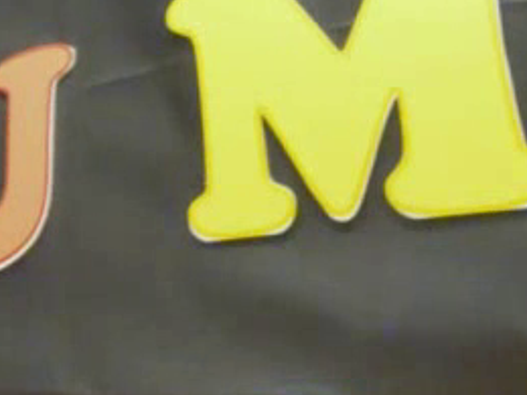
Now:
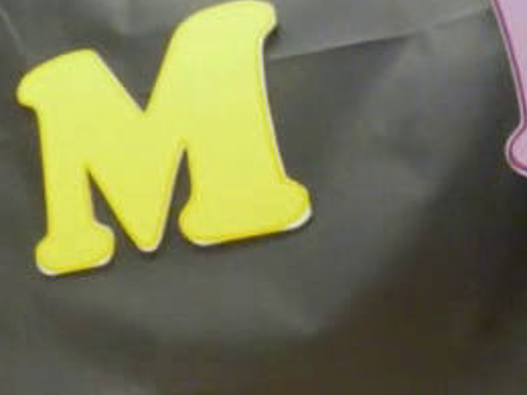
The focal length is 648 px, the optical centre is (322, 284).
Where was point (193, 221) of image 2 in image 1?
[404, 189]
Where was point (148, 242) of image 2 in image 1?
[343, 209]
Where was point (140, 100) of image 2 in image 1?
[336, 36]
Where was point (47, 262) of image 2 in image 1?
[204, 225]
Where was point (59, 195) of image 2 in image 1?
[223, 144]
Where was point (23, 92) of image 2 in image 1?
[173, 16]
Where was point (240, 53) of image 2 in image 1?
out of view
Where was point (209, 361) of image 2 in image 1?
[419, 357]
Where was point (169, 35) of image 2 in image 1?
out of view
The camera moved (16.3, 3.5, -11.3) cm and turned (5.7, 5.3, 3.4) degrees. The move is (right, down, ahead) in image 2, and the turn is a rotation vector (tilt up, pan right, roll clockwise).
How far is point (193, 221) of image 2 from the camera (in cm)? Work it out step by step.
In image 1: (404, 189)
Lens distortion: too large to triangulate
Depth by eye ≈ 72.3 cm
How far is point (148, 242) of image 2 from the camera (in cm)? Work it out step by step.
In image 1: (343, 209)
Lens distortion: too large to triangulate
Depth by eye ≈ 74.0 cm
